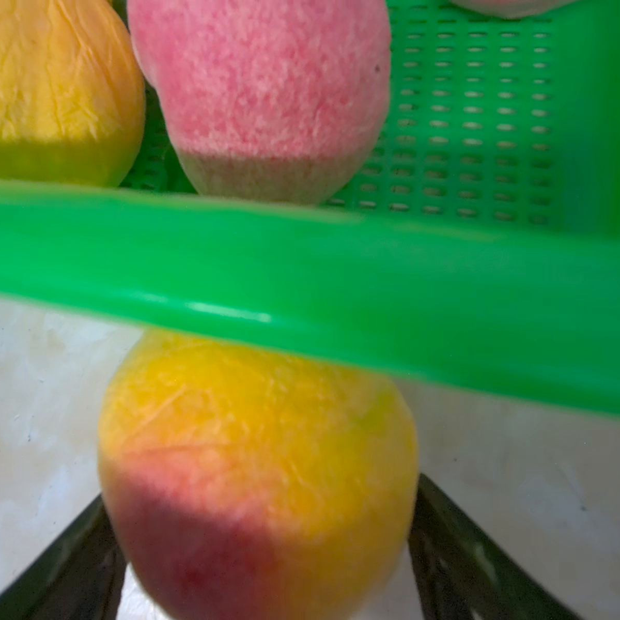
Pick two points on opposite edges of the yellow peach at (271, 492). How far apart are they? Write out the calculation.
Real size ≈ 6.4 cm
Opposite edges: (98, 462), (411, 517)
Size in pixels = √((411 − 98)² + (517 − 462)²) = 318 px
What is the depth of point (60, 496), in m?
0.14
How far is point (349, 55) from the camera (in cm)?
8.6
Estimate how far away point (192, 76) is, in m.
0.08
